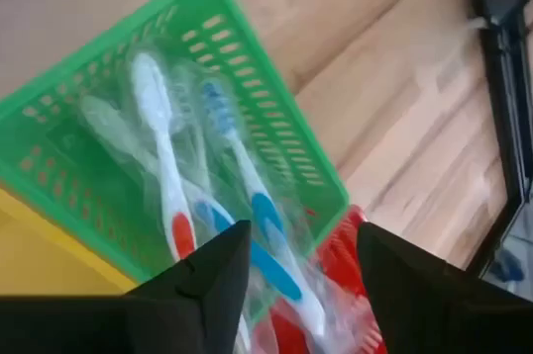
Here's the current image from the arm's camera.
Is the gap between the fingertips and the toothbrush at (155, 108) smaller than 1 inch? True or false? false
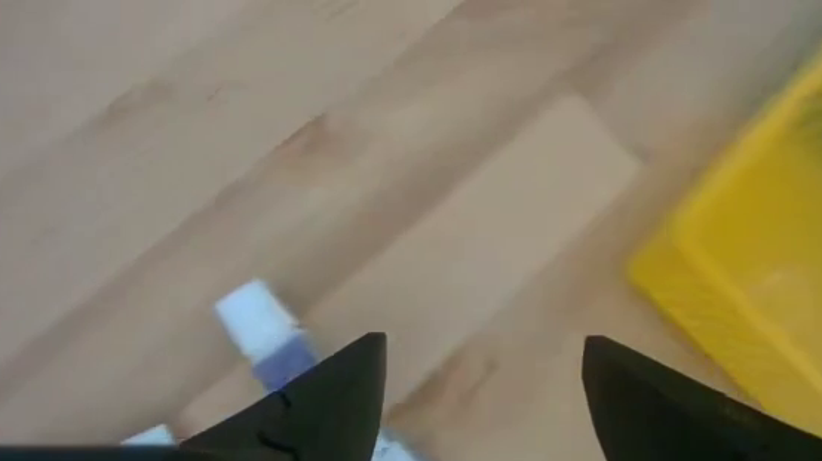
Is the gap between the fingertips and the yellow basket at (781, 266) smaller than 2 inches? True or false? false
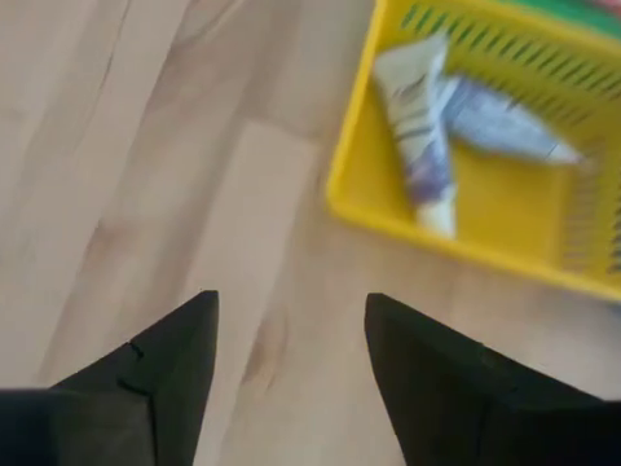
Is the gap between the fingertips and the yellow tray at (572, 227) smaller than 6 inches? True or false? false
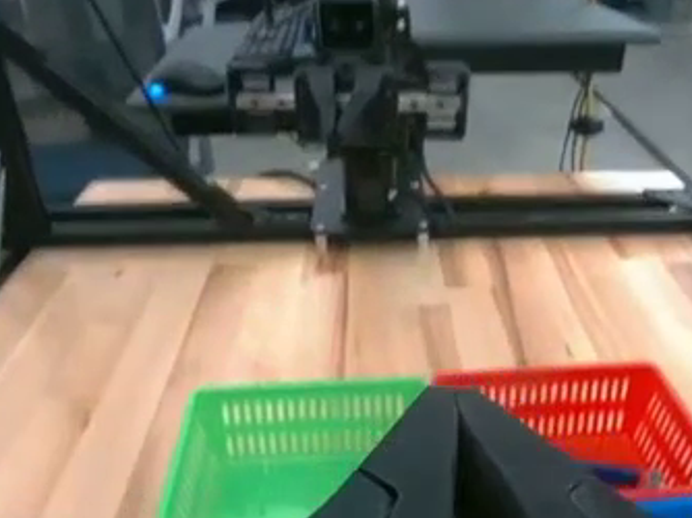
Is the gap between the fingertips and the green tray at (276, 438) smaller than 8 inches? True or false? false
